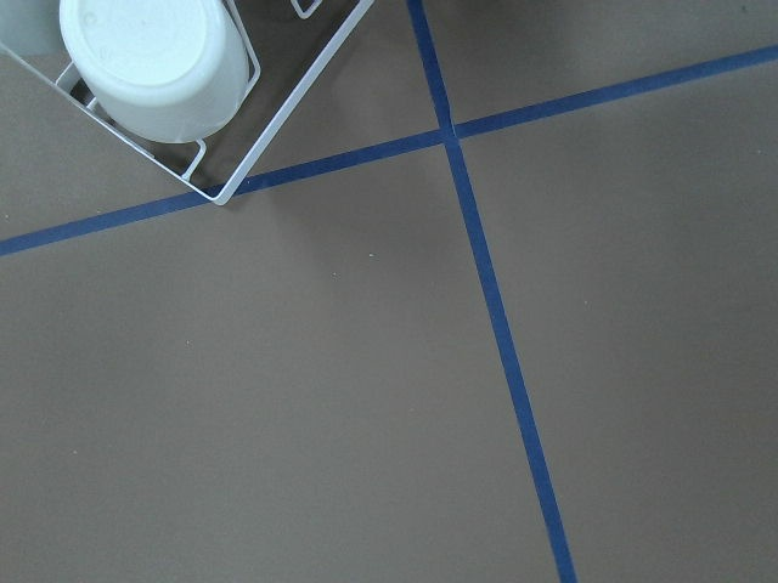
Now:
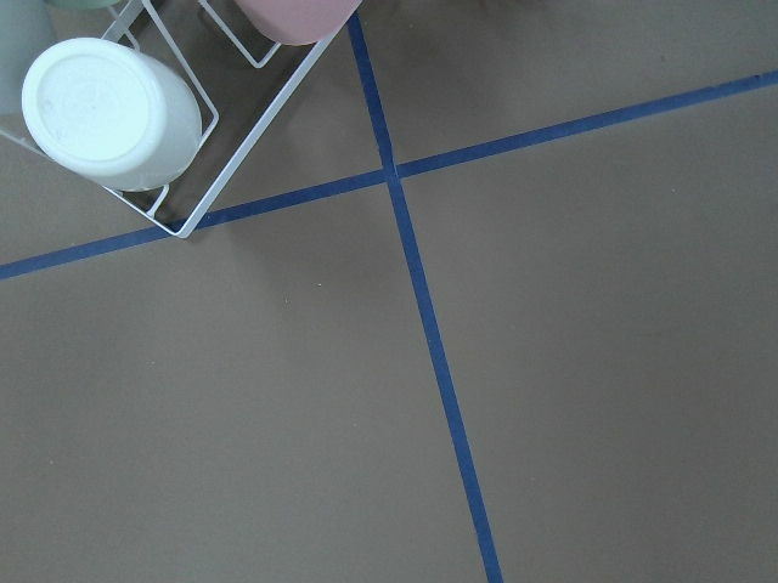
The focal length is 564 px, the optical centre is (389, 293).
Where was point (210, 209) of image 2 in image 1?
[250, 173]
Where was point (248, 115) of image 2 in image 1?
[292, 71]
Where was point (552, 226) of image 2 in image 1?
[626, 191]
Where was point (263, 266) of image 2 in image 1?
[308, 236]
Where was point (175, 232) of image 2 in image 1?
[213, 197]
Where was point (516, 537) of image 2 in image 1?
[589, 534]
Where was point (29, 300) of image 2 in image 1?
[51, 273]
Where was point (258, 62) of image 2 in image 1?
[304, 11]
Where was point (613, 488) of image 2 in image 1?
[696, 479]
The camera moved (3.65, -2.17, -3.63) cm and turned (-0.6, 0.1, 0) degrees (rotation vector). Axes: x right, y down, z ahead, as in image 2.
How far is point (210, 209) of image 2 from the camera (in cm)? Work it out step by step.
Same point in image 1: (250, 173)
Lens distortion: small
Without the rotation = (250, 173) rotated by (0.6, -0.1, 0) degrees = (249, 167)
Parallax in y = 167 − 209 = -42 px
Pixels from centre = 167 − 293 = -126 px
Depth = (focal length × move down − pixels from centre × move ahead) / parallax = (564 × (-2.17) − (-126) × (-3.63)) / (-42) = (-1223.88 − 457.38) / (-42) = -1681.26 / (-42) = 40.0 cm
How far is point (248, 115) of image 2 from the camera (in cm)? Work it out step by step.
Same point in image 1: (292, 71)
Lens distortion: small
Without the rotation = (292, 71) rotated by (0.6, -0.1, 0) degrees = (291, 64)
Parallax in y = 64 − 115 = -51 px
Pixels from centre = 64 − 293 = -229 px
Depth = (focal length × move down − pixels from centre × move ahead) / parallax = (564 × (-2.17) − (-229) × (-3.63)) / (-51) = (-1223.88 − 831.27) / (-51) = -2055.15 / (-51) = 40.3 cm
